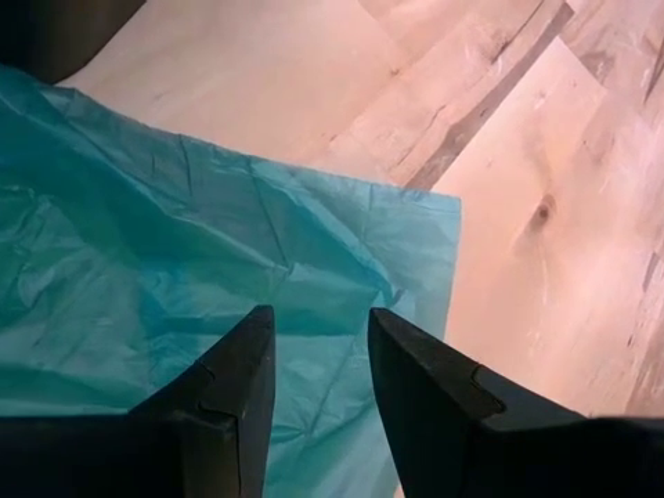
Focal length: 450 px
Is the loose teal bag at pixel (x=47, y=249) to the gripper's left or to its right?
left
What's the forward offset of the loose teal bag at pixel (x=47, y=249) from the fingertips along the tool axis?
2.5cm
